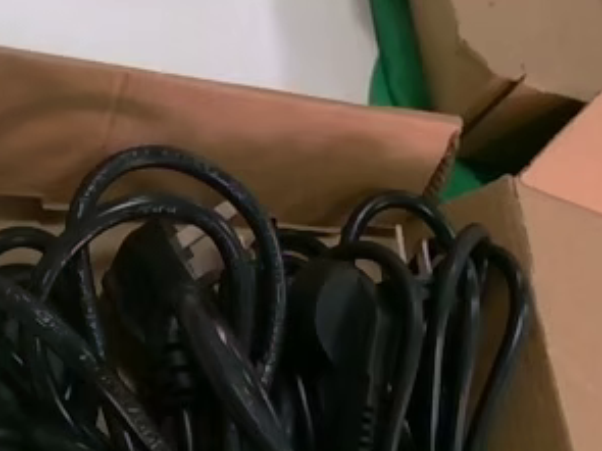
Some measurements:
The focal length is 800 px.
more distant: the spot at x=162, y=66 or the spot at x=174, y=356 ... the spot at x=162, y=66
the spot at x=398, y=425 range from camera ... 24.5 centimetres
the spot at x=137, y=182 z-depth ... 25.2 centimetres
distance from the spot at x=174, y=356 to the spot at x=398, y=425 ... 7.4 centimetres
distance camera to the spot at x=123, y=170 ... 22.9 centimetres
